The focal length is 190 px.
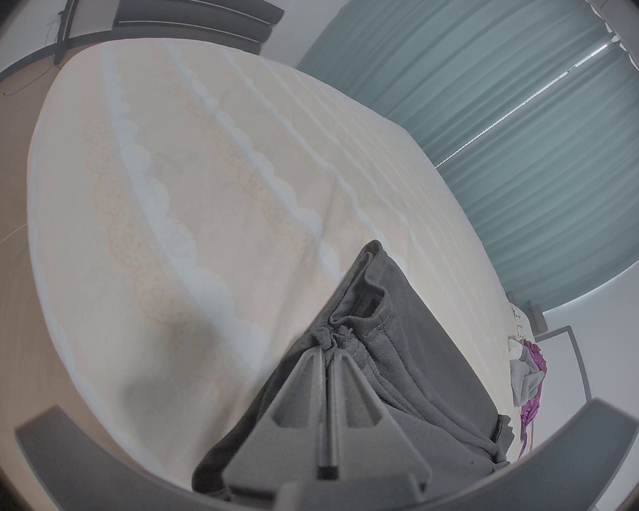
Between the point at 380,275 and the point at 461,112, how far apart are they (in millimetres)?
1710

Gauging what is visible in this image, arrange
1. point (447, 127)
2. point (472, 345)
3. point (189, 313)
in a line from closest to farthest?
1. point (189, 313)
2. point (472, 345)
3. point (447, 127)

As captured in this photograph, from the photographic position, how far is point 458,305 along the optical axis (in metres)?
0.258

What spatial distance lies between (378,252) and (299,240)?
2.68 inches

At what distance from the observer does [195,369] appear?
63 millimetres

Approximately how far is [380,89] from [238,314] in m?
1.937

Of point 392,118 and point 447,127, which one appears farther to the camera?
point 392,118

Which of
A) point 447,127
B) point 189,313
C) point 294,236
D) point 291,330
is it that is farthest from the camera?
point 447,127

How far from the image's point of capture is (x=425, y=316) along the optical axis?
0.583 ft

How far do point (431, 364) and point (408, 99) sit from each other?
1810 millimetres

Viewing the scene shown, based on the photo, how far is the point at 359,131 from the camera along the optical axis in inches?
13.54

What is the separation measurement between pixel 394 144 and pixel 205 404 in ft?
2.134

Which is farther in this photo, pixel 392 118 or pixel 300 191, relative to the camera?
pixel 392 118

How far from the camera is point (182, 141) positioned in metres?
0.099

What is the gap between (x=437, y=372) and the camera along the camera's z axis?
0.159 meters

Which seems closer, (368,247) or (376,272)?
(376,272)

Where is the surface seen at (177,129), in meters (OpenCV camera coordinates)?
(-0.097, -0.084, 0.099)

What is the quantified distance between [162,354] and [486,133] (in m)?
1.816

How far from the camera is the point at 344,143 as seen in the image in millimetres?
258

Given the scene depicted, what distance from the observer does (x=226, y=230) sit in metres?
0.097

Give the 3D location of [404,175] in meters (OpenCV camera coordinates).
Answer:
(0.188, -0.178, 0.389)

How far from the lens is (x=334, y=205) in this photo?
6.48 inches

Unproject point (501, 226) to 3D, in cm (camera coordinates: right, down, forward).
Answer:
(144.4, -22.6, 116.4)
